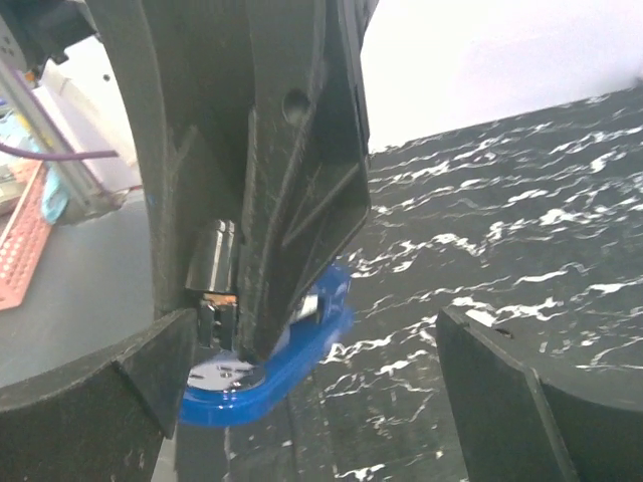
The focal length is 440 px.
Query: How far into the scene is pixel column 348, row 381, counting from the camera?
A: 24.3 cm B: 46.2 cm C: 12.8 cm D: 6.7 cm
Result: B: 46.2 cm
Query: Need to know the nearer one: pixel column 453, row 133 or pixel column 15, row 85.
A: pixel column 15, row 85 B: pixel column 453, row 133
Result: A: pixel column 15, row 85
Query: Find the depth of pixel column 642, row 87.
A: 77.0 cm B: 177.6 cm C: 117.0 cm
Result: A: 77.0 cm
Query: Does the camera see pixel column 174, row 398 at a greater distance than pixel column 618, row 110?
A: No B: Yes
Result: A: No
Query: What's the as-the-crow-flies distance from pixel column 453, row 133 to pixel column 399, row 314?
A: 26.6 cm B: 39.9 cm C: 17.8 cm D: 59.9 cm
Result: B: 39.9 cm
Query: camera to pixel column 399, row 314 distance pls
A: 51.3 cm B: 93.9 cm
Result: A: 51.3 cm
